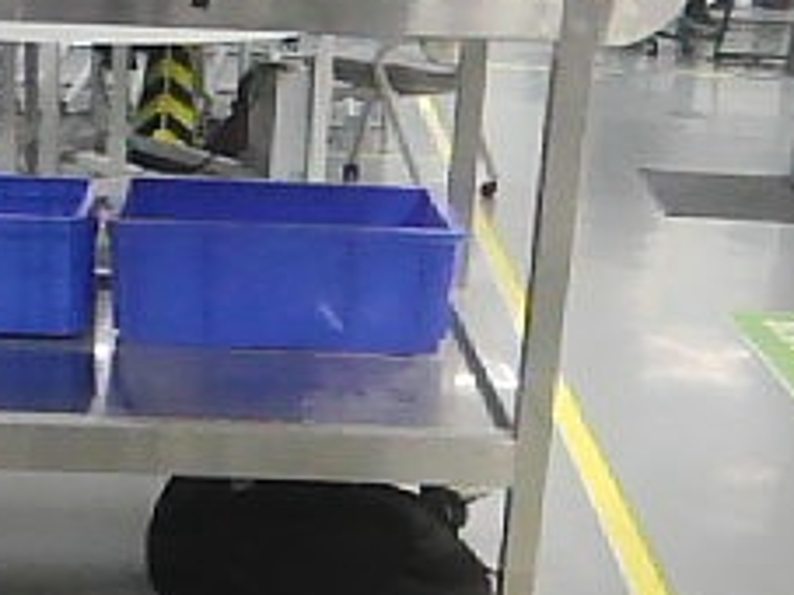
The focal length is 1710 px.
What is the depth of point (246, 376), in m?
2.131
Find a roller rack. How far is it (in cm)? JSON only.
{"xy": [477, 435], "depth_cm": 190.9}
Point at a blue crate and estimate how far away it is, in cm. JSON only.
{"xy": [313, 267], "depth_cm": 223.7}
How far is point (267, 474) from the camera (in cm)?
194.0
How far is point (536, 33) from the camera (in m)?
1.740
